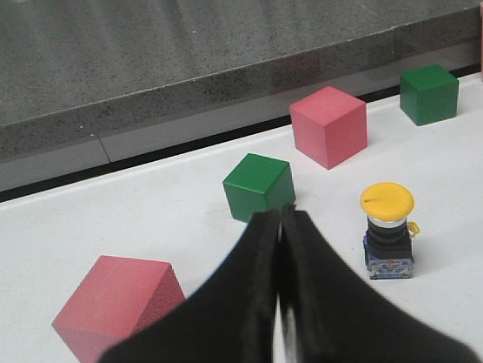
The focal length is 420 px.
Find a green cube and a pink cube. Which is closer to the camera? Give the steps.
Green cube: at (259, 185), depth ~ 39.1 cm
Pink cube: at (328, 118), depth ~ 44.4 cm
Depths: 39.1 < 44.4
Closer: green cube
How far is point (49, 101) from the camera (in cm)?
49.6
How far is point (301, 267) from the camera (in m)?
0.084
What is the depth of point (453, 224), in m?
0.382
